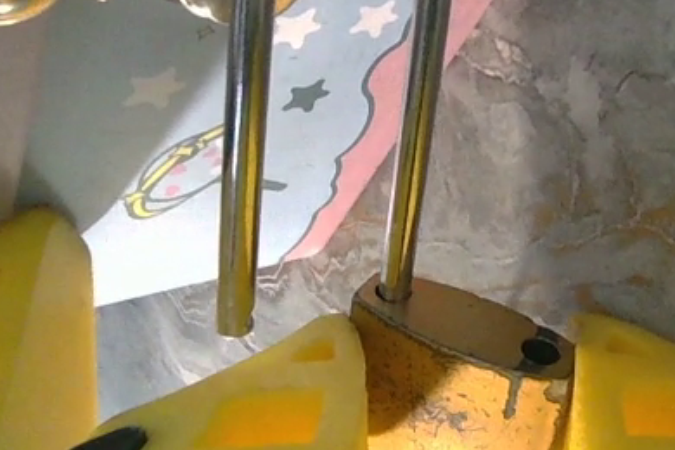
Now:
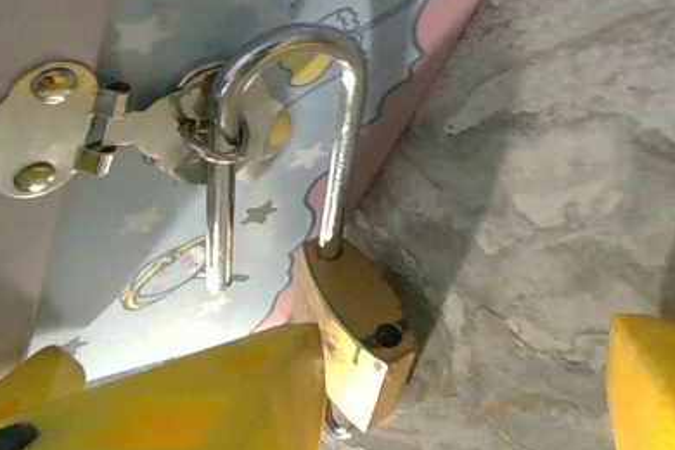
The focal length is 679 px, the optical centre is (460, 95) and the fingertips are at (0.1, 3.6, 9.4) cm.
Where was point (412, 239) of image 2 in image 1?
[514, 22]
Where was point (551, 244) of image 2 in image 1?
out of view
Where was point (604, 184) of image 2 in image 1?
out of view
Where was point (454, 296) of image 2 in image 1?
[583, 76]
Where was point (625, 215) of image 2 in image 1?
out of view
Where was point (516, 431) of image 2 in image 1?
out of view
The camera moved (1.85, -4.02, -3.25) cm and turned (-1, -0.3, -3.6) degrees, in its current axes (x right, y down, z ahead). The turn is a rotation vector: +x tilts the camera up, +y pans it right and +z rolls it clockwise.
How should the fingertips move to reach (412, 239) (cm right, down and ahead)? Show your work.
Match in image 1: (514, 22)
Lens distortion: small
Without the rotation = (514, 22) rotated by (1, 0.3, 3.6) degrees = (523, 14)
Parallax in y = 14 − 239 = -225 px
Pixels from centre = 14 − 95 = -81 px
Depth = (focal length × move down − pixels from centre × move ahead) ÷ parallax = (679 × (-4.02) − (-81) × (-3.25)) ÷ (-225) = (-2729.58 − 263.25) ÷ (-225) = -2992.83 ÷ (-225) = 13.3 cm
Right of the camera = (x − centre x) × depth ÷ focal length = (412 − 460) × 13.3 ÷ 679 = -0.9 cm
Down from the camera = (y − centre y) × depth ÷ focal length = (239 − 95) × 13.3 ÷ 679 = 2.8 cm
From the fingertips = (right, down, depth) − fingertips = (-0.9, 2.8, 13.3) − (0.1, 3.6, 9.4) = (-1.0, -0.8, 3.9) cm
Between the fingers? no
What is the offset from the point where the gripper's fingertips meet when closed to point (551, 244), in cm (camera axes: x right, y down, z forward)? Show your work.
Match in image 1: out of view, so can't triangulate
Depth by eye ≈ 10.8 cm
Right of the camera = (x − centre x) × depth ÷ focal length = (551 − 460) × 10.8 ÷ 679 = 1.4 cm
Down from the camera = (y − centre y) × depth ÷ focal length = (244 − 95) × 10.8 ÷ 679 = 2.4 cm
From the fingertips = (right, down, depth) − fingertips = (1.4, 2.4, 10.8) − (0.1, 3.6, 9.4) = (1.3, -1.2, 1.4) cm
Between the fingers? no
